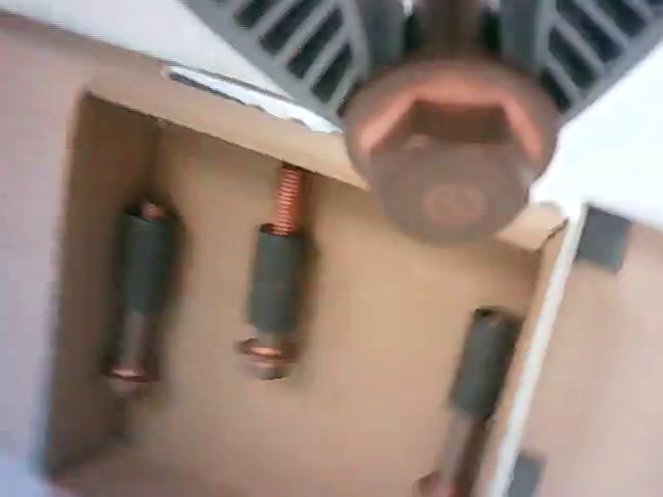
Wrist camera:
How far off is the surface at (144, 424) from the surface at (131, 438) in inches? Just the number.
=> 0.6
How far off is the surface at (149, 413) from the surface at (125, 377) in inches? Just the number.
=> 1.3
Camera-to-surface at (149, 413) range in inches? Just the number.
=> 11.5
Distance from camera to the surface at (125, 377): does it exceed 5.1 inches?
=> Yes
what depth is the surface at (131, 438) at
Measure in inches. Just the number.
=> 11.6
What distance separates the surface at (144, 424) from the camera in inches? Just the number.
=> 11.5
